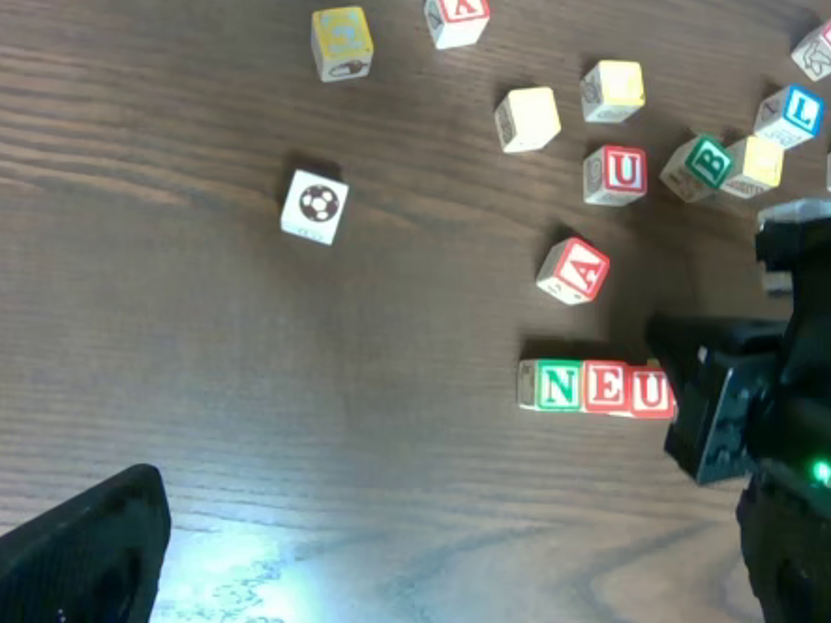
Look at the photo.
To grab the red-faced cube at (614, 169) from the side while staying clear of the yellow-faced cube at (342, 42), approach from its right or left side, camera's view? right
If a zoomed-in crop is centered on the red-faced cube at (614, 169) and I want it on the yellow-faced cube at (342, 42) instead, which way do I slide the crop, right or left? left
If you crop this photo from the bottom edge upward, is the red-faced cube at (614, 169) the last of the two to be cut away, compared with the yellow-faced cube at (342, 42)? no
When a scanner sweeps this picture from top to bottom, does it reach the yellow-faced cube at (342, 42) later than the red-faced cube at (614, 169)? no
